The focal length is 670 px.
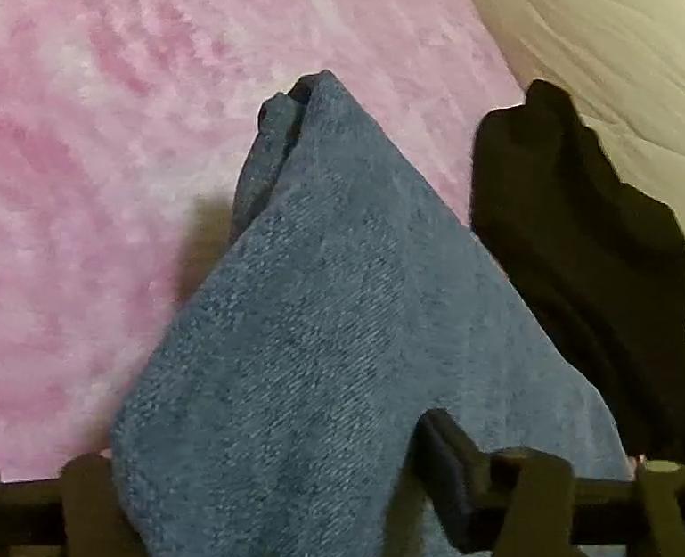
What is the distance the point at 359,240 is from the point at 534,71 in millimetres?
689

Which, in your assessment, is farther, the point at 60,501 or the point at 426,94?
the point at 426,94

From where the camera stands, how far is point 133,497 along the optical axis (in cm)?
8.4

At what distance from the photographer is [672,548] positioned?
69 millimetres

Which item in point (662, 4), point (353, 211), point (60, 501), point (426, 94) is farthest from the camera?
point (662, 4)

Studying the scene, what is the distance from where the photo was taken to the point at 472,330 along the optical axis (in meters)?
0.191

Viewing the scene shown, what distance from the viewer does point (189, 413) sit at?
0.342 feet

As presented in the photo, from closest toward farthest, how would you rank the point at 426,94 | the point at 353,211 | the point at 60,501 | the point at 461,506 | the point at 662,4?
the point at 60,501
the point at 461,506
the point at 353,211
the point at 426,94
the point at 662,4

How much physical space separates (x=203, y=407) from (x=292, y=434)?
2.0 centimetres

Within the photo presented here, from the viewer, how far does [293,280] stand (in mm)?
137

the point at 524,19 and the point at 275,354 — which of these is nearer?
the point at 275,354

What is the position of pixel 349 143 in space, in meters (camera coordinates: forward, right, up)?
(0.177, 0.002, 0.036)

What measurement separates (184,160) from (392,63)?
0.878ft

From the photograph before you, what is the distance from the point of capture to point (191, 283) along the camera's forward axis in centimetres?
20.5

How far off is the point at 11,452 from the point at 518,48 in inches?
30.15

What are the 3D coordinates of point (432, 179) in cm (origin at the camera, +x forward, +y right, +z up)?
(42.3, 5.8, 6.3)

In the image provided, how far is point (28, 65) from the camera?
0.588 feet

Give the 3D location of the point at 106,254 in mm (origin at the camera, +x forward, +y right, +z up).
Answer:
(181, -67, 7)

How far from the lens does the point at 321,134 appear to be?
6.74 inches

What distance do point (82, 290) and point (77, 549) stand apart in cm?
10.7

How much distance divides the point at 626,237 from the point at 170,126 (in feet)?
1.422

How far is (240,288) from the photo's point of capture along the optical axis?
127mm

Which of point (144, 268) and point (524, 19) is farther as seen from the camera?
point (524, 19)
